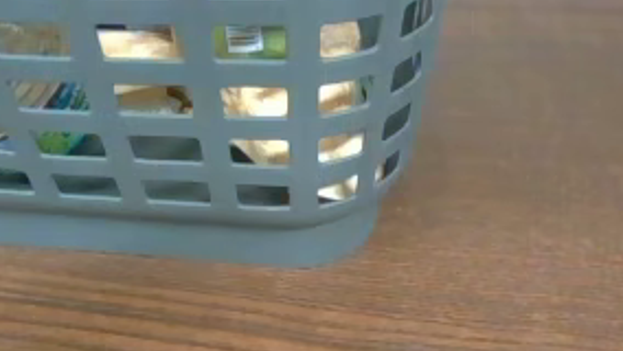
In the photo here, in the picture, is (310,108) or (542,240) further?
(542,240)

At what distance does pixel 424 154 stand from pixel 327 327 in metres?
0.12

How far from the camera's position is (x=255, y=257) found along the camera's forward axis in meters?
0.32

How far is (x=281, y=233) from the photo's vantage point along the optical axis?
0.990 ft

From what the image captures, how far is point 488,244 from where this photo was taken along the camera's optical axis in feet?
1.06

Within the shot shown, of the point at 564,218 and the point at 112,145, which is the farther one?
the point at 564,218

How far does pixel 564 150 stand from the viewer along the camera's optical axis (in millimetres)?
377

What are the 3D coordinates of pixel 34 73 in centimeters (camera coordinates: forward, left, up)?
(24.6, 9.5, 3.5)

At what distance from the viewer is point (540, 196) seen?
0.35 m

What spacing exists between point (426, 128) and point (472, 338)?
14.3 cm

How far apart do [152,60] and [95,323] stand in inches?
4.70

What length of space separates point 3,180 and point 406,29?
18.0 cm

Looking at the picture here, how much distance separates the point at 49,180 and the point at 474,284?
0.599 feet

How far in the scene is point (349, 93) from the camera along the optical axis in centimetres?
26.1

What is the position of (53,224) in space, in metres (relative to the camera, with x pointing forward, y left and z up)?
(0.317, 0.115, -0.022)

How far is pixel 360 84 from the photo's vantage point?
257 mm

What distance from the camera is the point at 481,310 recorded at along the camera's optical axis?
294 millimetres

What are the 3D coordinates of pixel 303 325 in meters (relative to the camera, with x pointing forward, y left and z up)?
(0.290, 0.003, -0.062)

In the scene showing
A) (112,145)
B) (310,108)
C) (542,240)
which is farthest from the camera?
(542,240)

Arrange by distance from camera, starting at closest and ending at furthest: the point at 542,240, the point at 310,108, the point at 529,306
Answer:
the point at 310,108 < the point at 529,306 < the point at 542,240

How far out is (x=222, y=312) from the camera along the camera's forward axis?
29.6cm

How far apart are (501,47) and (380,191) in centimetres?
20.5

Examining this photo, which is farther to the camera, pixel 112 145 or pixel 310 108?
pixel 112 145
